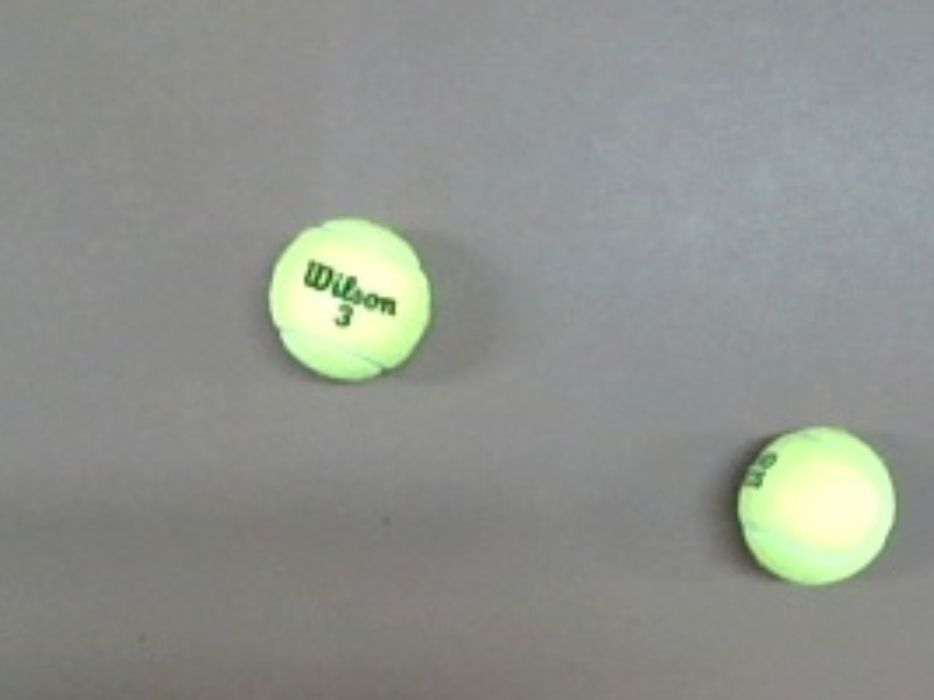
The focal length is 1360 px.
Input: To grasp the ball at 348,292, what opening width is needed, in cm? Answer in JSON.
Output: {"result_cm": 6.5}
